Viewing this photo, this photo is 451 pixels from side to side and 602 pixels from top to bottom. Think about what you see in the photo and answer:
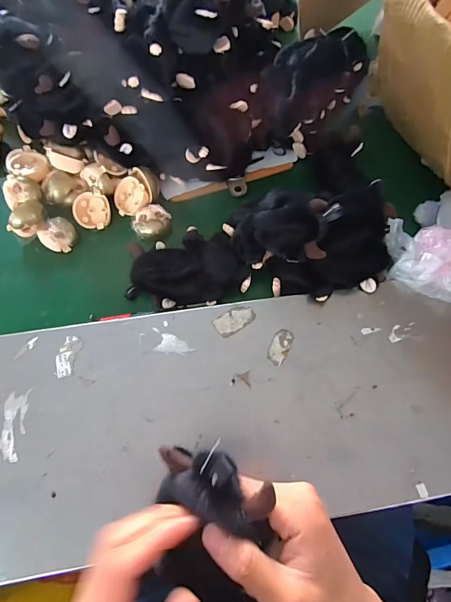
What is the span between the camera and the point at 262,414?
1.200 ft

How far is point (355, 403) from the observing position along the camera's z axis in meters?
0.374

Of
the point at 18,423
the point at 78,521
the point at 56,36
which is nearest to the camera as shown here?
the point at 78,521

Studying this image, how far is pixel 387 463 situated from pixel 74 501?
12.54 inches

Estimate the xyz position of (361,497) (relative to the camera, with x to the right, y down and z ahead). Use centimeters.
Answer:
(13.6, 19.6, 33.6)

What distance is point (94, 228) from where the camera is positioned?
0.474 m

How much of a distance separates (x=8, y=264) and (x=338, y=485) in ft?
1.578

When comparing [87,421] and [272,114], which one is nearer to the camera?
[87,421]

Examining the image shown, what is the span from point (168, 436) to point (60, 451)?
0.358ft

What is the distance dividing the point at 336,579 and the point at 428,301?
13.11 inches

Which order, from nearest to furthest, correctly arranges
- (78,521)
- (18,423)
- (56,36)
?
(78,521), (18,423), (56,36)

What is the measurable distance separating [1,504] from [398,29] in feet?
2.191

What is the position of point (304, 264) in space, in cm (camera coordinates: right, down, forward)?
(9.5, -4.2, 41.9)

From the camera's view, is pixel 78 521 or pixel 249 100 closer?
pixel 78 521

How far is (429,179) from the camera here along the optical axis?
57.7 centimetres

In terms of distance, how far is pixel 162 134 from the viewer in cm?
47.8

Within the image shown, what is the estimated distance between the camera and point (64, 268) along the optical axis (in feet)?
1.512

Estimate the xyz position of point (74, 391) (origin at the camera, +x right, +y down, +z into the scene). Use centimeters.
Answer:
(-16.3, 9.9, 36.7)

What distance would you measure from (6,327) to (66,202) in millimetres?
186

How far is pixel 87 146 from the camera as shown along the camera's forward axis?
48.2 cm

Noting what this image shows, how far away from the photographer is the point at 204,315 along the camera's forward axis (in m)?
0.408

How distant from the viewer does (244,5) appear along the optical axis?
44.5 cm

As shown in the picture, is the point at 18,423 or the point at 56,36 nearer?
the point at 18,423
